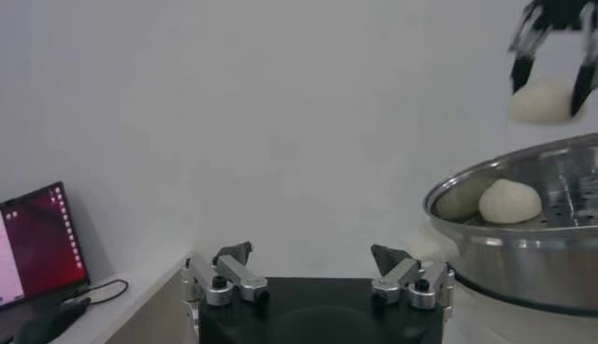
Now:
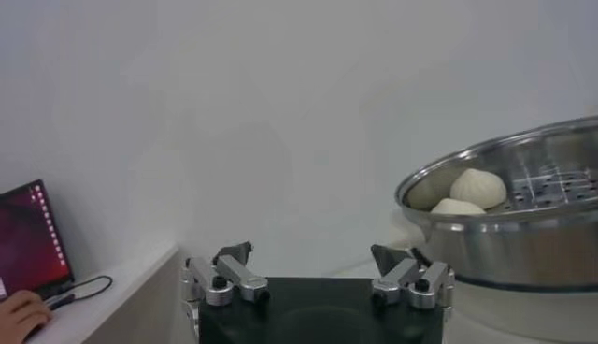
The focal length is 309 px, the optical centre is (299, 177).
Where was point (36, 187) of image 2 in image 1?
[57, 189]
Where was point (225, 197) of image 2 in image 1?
[242, 203]
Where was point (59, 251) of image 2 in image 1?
[76, 254]
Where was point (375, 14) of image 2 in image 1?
[398, 19]
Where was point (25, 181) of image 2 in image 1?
[46, 183]
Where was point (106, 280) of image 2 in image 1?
[122, 285]
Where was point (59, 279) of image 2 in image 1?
[75, 281]
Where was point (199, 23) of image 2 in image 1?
[220, 29]
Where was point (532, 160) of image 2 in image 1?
[572, 171]
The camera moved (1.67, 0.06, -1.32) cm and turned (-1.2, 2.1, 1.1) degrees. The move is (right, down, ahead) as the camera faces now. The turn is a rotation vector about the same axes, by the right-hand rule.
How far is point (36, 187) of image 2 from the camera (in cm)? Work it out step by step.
Match in image 1: (57, 189)
Lens distortion: small
Corrected for the turn = (57, 189) rotated by (1.2, -2.1, -1.1) degrees = (39, 188)
Shift in x = 39 − 36 = 3 px, too small to triangulate
Depth by eye ≈ 72.2 cm
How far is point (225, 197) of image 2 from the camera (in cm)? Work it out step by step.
Match in image 1: (242, 203)
Lens distortion: small
Corrected for the turn = (242, 203) rotated by (1.2, -2.1, -1.1) degrees = (231, 198)
Shift in x = 231 − 225 = 6 px, too small to triangulate
Depth by eye ≈ 72.5 cm
